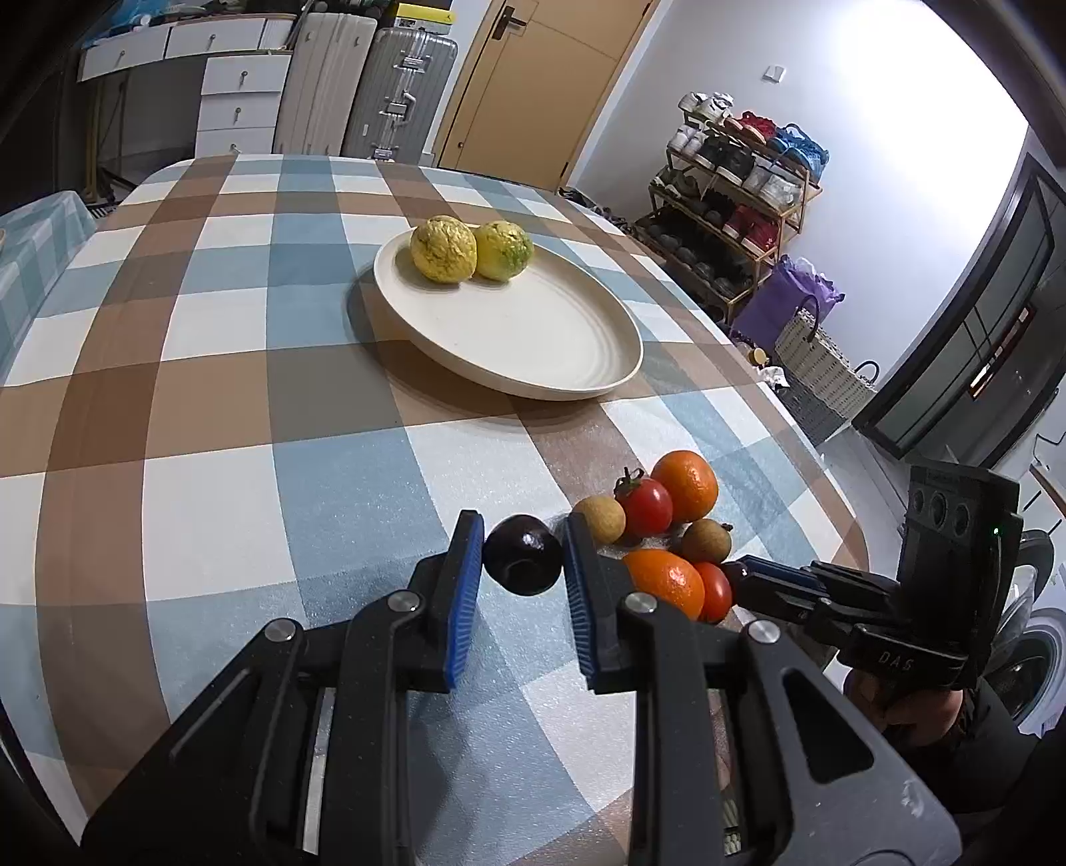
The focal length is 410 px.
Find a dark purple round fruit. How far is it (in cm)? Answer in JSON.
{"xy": [524, 559], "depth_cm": 11.8}
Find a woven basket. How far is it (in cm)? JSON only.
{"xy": [823, 360], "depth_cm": 91.0}
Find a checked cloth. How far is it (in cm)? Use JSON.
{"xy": [220, 505], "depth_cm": 13.1}
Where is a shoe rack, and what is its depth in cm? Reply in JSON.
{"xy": [725, 199], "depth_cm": 144.6}
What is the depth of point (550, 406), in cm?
24.8
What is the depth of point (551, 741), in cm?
12.0
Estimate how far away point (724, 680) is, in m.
0.063
